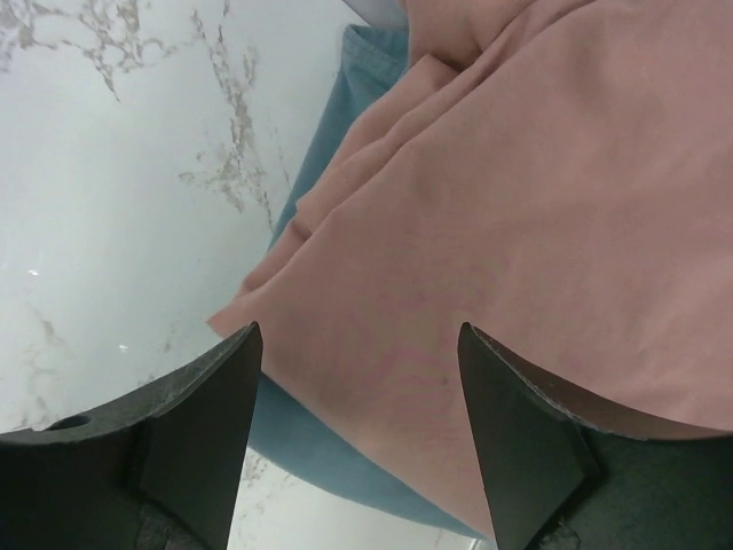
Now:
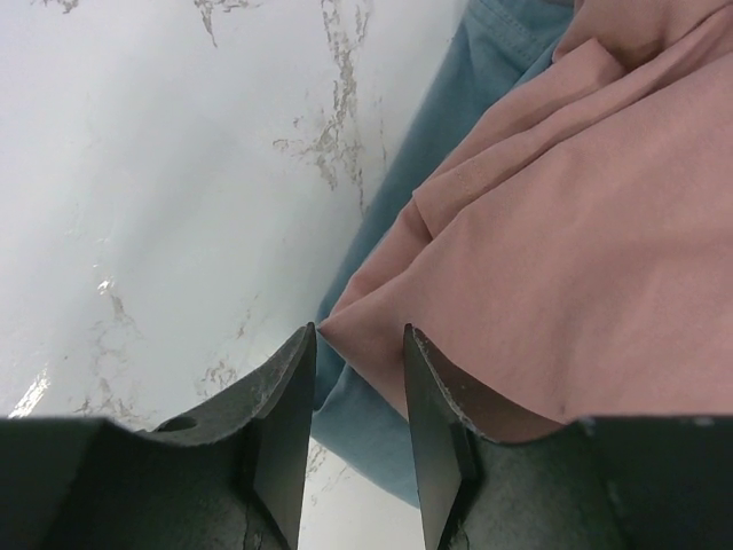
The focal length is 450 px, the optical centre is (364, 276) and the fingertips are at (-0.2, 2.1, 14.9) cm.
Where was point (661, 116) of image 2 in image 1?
[482, 109]
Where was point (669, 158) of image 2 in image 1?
[501, 144]
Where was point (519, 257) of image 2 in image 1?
[386, 246]
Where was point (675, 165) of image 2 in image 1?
[509, 149]
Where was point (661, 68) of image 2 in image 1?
[477, 69]
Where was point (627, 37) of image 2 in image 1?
[453, 49]
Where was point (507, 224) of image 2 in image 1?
[370, 218]
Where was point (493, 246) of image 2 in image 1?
[364, 239]
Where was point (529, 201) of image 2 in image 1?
[386, 195]
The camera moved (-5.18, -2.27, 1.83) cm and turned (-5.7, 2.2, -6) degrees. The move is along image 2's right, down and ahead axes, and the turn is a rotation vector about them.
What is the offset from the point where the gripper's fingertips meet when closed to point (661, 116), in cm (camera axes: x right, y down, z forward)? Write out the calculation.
In image 1: (482, 109)
Lens distortion: small
With the camera's turn undone = (482, 109) rotated by (5.7, -2.2, 6) degrees = (488, 71)
Parallax in x = 488 − 661 = -173 px
Pixels from centre = 488 − 364 = 124 px
Depth = (focal length × move right − pixels from centre × move ahead) ÷ parallax = (450 × (-5.18) − 124 × 1.83) ÷ (-173) = (-2331 − 226.92) ÷ (-173) = -2557.92 ÷ (-173) = 14.8 cm
Right of the camera = (x − centre x) × depth ÷ focal length = (661 − 364) × 14.8 ÷ 450 = 9.8 cm
Down from the camera = (y − centre y) × depth ÷ focal length = (116 − 276) × 14.8 ÷ 450 = -5.3 cm
Offset = (right, down, depth) − fingertips = (9.8, -5.3, 14.8) − (-0.2, 2.1, 14.9) = (10.0, -7.4, -0.1) cm
If I closed now, would that point be between the fingertips? no
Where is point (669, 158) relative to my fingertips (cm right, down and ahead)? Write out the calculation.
In image 1: (501, 144)
Lens distortion: small
With the camera's turn undone = (501, 144) rotated by (5.7, -2.2, 6) degrees = (502, 110)
Parallax in x = 502 − 669 = -167 px
Pixels from centre = 502 − 364 = 138 px
Depth = (focal length × move right − pixels from centre × move ahead) ÷ parallax = (450 × (-5.18) − 138 × 1.83) ÷ (-167) = (-2331 − 252.54) ÷ (-167) = -2583.54 ÷ (-167) = 15.5 cm
Right of the camera ≈ 10.7 cm
Down from the camera ≈ -4.1 cm
Offset = (right, down, depth) − fingertips = (10.7, -4.1, 15.5) − (-0.2, 2.1, 14.9) = (10.9, -6.2, 0.6) cm
If I closed now, would that point be between the fingertips? no
